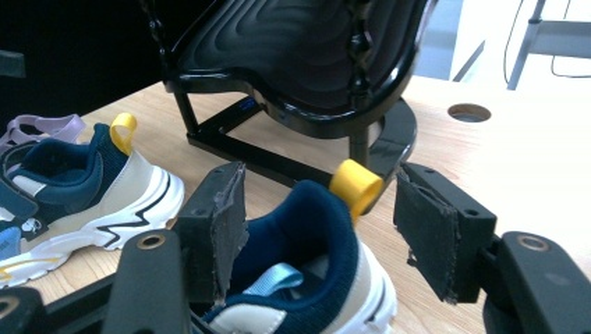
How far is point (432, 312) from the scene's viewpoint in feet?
0.663

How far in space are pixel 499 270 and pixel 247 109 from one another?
1.355 ft

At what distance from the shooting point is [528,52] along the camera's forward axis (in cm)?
135.3

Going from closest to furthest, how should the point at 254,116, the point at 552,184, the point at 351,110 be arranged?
1. the point at 351,110
2. the point at 552,184
3. the point at 254,116

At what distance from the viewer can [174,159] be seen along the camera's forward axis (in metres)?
0.386

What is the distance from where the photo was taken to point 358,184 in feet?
0.490

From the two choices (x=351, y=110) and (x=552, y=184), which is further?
(x=552, y=184)

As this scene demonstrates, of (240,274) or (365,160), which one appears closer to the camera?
(240,274)

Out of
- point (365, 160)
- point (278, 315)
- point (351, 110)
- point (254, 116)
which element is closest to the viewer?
point (278, 315)

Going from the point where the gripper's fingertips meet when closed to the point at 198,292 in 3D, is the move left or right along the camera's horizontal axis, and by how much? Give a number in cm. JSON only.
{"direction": "left", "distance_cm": 3.3}

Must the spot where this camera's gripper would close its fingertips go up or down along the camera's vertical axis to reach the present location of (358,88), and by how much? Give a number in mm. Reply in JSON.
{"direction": "up", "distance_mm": 63}

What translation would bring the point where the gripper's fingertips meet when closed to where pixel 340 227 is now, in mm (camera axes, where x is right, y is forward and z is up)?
(13, 32, -20)

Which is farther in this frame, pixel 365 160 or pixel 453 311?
pixel 365 160

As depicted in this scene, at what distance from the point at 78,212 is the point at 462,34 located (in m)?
1.794

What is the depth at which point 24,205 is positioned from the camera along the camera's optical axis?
23.3 centimetres

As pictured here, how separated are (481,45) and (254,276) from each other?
2.301m

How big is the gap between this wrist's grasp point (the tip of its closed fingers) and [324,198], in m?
0.041

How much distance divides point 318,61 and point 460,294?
0.745 ft

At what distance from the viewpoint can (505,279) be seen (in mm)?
61

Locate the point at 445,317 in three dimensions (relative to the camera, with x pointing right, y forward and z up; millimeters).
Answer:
(100, 199, -100)

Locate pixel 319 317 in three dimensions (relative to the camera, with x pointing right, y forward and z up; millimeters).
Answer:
(12, 139, -70)

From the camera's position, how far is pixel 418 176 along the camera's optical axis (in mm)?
92

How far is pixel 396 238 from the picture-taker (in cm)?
25.2

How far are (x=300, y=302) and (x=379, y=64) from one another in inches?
7.11

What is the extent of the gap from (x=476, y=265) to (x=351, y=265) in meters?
0.079

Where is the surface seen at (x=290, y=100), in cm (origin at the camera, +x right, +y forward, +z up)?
(-0.3, 24.0, 5.3)

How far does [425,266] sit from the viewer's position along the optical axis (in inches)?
3.39
